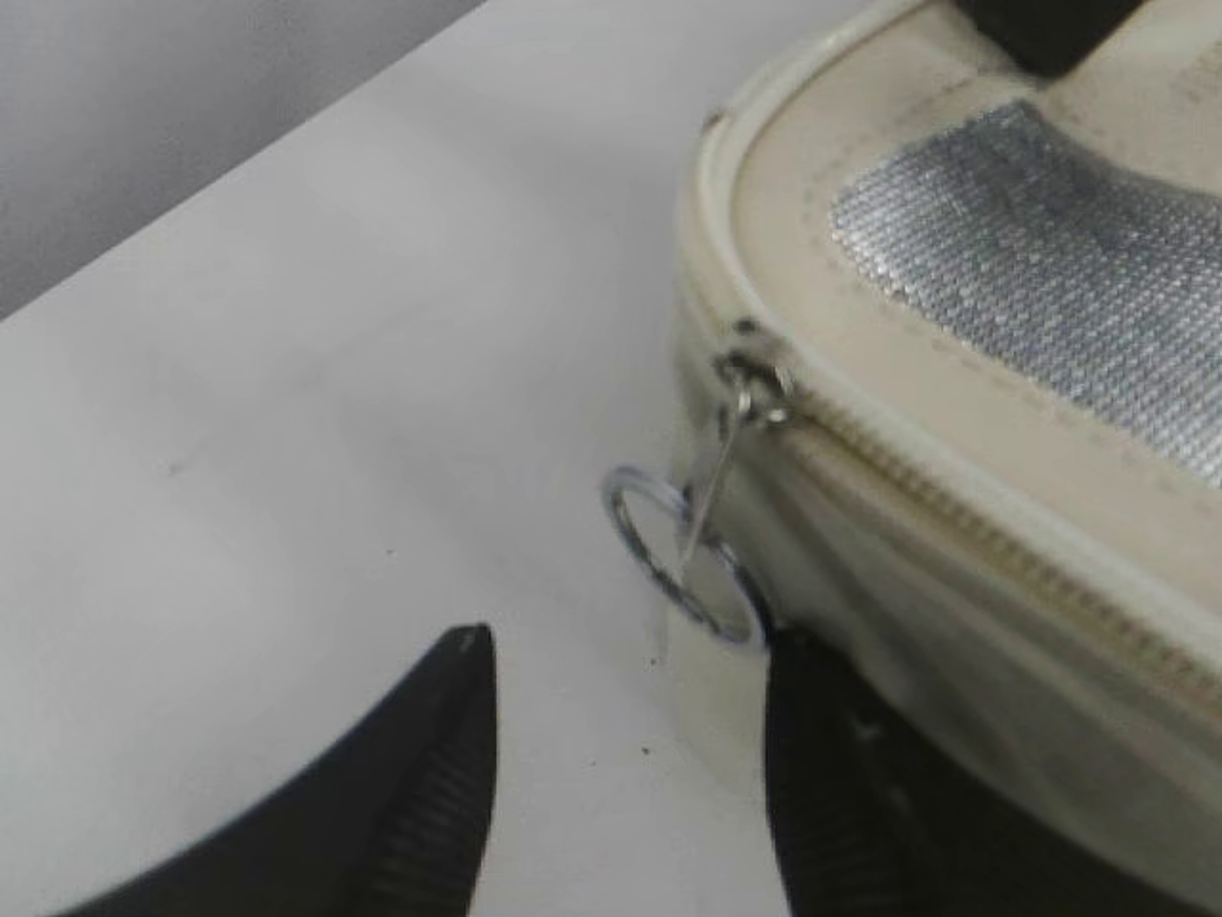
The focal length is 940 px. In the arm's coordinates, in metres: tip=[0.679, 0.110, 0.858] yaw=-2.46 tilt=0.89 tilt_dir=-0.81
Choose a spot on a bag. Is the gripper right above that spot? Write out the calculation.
Bag: pixel (948, 333)
Going straight down, the gripper lands at: (664, 809)
Error right in the image ~ 0.035 m
Error up in the image ~ 0.028 m
Image right, in the arm's axes = (cos(yaw), sin(yaw)) = (cos(-2.46), sin(-2.46)) = (-0.777, -0.630)
Image up, in the arm's axes = (-sin(yaw), cos(yaw)) = (0.630, -0.777)
Move = error right * image right + error up * image up = 0.035 * (-0.777, -0.630) + 0.028 * (0.630, -0.777) = (-0.010, -0.044) m
Target = tip + move = (0.679, 0.110) + (-0.010, -0.044) = (0.669, 0.066) m
Length of the move = sqrt((-0.010)**2 + (-0.044)**2) = 0.045 m
Lined up (within 0.02 m)? 0.045 >= 0.02, so no
